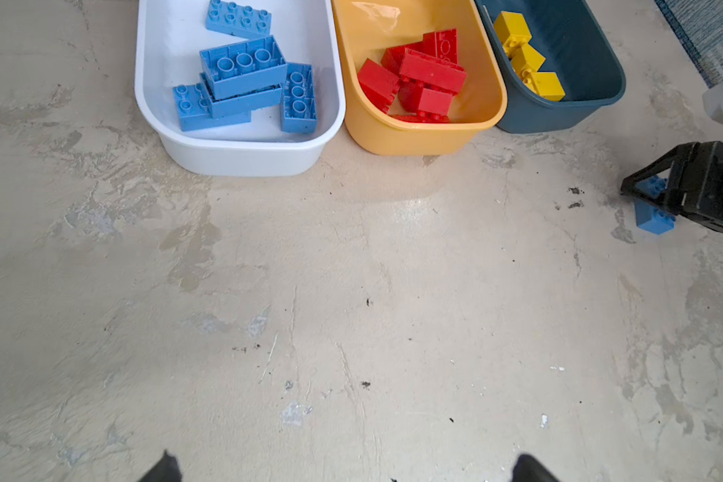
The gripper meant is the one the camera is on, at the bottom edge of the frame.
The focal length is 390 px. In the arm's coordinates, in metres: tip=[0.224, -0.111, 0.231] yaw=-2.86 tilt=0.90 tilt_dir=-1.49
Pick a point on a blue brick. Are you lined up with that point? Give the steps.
Blue brick: at (230, 18)
Where the gripper would land if lowered straight down: (273, 445)
Offset right in the picture ~ -0.068 m
Offset up in the picture ~ 0.373 m
Picture right, in the arm's axes = (cos(yaw), sin(yaw)) = (cos(-2.86), sin(-2.86)) = (-0.961, -0.278)
Picture up, in the arm's axes = (-sin(yaw), cos(yaw)) = (0.278, -0.961)
Move = offset right * picture right + offset up * picture up = -0.068 * (-0.961, -0.278) + 0.373 * (0.278, -0.961) = (0.169, -0.340) m
Goal = tip + move = (0.224, -0.111) + (0.169, -0.340) = (0.393, -0.451) m
Length of the move = sqrt(0.169**2 + (-0.340)**2) = 0.380 m
Lined up (within 0.02 m)? 0.380 >= 0.02, so no
